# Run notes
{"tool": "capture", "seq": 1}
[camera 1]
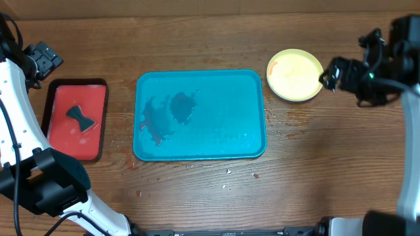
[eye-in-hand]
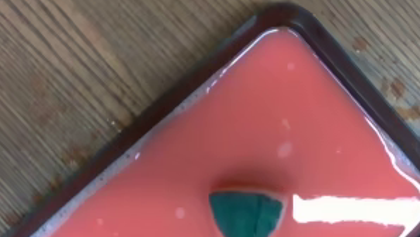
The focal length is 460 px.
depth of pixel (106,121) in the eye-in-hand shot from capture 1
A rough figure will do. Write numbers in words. Thirty-two centimetres
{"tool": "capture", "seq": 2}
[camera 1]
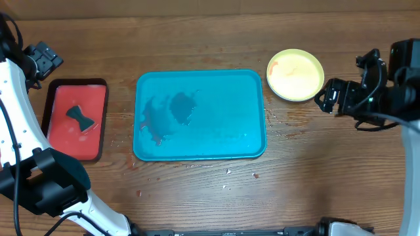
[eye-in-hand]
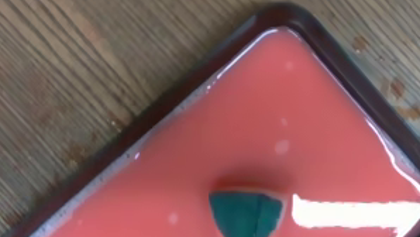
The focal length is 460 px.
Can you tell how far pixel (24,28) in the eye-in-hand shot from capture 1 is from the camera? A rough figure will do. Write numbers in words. Thirty-three centimetres
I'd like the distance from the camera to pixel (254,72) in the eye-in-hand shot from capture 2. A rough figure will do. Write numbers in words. Thirty centimetres
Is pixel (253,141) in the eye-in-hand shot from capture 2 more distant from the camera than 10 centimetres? Yes
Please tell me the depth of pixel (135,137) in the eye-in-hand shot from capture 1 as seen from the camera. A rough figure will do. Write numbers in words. Thirty centimetres
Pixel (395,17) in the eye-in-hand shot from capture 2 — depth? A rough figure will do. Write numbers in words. Thirty centimetres
